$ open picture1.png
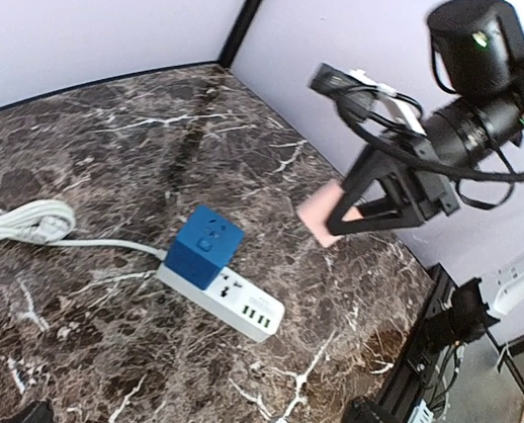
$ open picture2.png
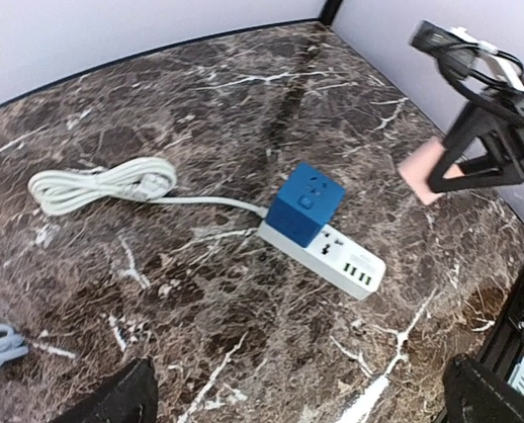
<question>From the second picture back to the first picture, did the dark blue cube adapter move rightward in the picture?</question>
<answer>no</answer>
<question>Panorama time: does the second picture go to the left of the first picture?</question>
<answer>yes</answer>
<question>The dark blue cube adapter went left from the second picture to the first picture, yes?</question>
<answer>yes</answer>
